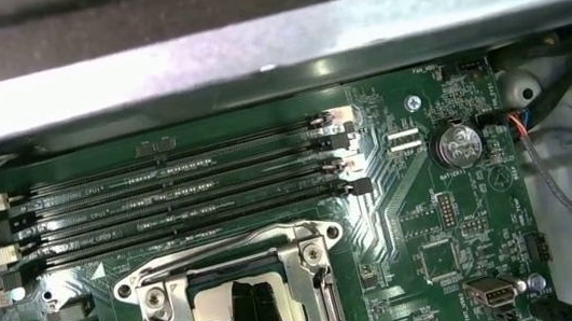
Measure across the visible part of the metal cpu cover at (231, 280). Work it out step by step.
Physical span ≈ 9.2 cm
Endpoints: (121, 280), (334, 280)
Span in the image = 334 - 121 = 213 px
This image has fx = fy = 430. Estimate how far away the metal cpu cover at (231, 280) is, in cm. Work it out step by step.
Distance = focal length × physical span / span in the image = 430 × 9.2 / 213 = 18.6 cm
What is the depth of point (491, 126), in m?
0.199
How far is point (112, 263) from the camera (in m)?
0.182
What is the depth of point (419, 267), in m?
0.192
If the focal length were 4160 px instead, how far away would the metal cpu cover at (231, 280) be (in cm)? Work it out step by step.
Distance = focal length × physical span / span in the image = 4160 × 9.2 / 213 = 179.7 cm
